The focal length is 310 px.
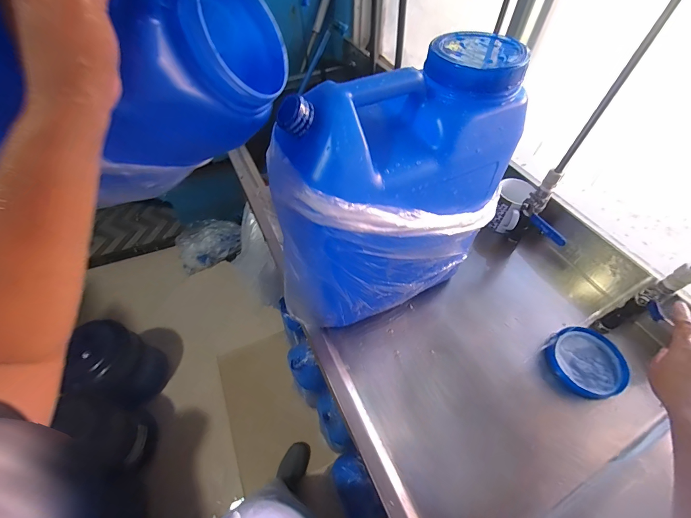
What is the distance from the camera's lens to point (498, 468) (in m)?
0.488

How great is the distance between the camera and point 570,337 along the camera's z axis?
59.3cm

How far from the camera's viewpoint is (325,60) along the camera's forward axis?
1.234 metres

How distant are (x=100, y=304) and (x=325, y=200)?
1.887m

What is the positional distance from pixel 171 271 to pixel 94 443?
2.928ft

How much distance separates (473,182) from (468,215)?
0.180 ft

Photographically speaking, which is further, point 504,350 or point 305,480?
point 305,480

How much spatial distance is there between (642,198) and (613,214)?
0.056 metres

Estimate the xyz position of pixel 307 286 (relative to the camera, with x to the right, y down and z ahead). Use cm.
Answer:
(-6.5, 4.6, 52.7)

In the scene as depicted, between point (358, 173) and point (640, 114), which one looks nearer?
point (358, 173)

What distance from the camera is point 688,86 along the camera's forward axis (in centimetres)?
54.9

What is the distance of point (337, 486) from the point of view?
87.2 cm

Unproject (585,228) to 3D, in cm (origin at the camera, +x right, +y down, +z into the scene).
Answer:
(52.3, -6.7, 67.5)

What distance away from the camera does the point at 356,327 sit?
2.045ft

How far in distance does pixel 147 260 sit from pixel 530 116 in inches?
77.16

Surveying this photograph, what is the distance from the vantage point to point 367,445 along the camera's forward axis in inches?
19.72

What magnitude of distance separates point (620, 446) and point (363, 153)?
61.1 cm

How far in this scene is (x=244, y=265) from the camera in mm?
1202

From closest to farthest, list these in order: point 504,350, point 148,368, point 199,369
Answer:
point 504,350, point 148,368, point 199,369

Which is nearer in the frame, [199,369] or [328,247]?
[328,247]

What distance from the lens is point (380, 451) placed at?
49.2 centimetres

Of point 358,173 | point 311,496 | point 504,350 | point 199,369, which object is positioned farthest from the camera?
point 199,369

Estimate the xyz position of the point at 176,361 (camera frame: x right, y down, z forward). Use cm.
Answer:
(-82.4, 50.0, 150.9)
